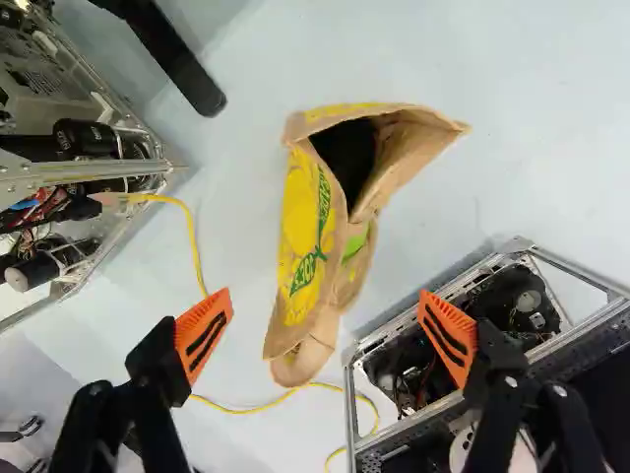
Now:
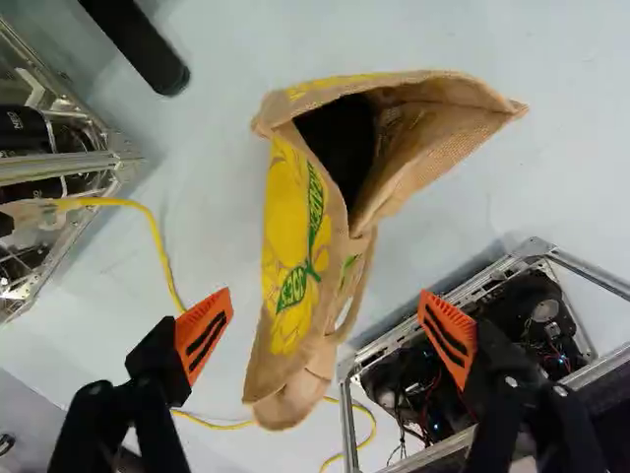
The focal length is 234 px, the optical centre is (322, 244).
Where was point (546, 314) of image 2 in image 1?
[530, 305]
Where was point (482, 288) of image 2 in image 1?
[472, 281]
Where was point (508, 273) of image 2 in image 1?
[495, 268]
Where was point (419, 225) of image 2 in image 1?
[416, 225]
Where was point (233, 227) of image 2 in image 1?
[255, 224]
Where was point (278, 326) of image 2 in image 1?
[291, 305]
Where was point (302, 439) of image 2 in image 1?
[309, 429]
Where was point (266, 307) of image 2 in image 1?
[281, 291]
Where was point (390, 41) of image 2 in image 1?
[388, 73]
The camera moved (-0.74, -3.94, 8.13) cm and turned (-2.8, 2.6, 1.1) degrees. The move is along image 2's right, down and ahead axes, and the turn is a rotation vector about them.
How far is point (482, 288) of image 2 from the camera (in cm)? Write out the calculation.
Same point in image 1: (472, 281)
Lens distortion: small
Corrected for the turn = (472, 281) rotated by (2.8, -2.6, -1.1) degrees = (457, 266)
Parallax in x = 457 − 482 = -25 px
Pixels from centre = 457 − 322 = 135 px
Depth = (focal length × move right − pixels from centre × move ahead) / parallax = (234 × (-0.74) − 135 × 8.13) / (-25) = (-173.16 − 1097.55) / (-25) = -1270.71 / (-25) = 50.8 cm
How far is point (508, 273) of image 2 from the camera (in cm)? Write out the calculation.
Same point in image 1: (495, 268)
Lens distortion: small
Corrected for the turn = (495, 268) rotated by (2.8, -2.6, -1.1) degrees = (479, 253)
Parallax in x = 479 − 508 = -29 px
Pixels from centre = 479 − 322 = 157 px
Depth = (focal length × move right − pixels from centre × move ahead) / parallax = (234 × (-0.74) − 157 × 8.13) / (-29) = (-173.16 − 1276.41) / (-29) = -1449.57 / (-29) = 50.0 cm
